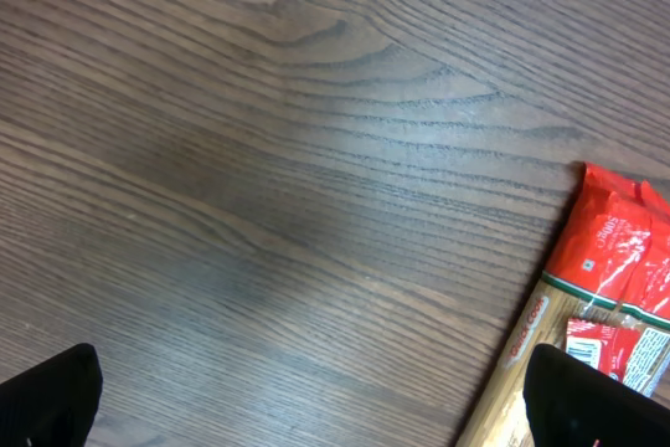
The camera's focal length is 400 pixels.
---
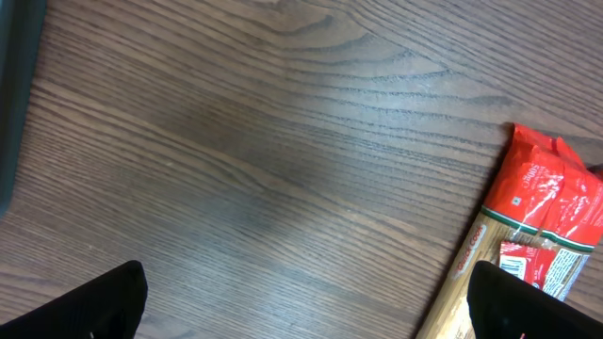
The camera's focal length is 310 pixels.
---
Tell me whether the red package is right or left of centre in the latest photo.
Right.
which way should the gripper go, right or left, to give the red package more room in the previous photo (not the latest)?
Left.
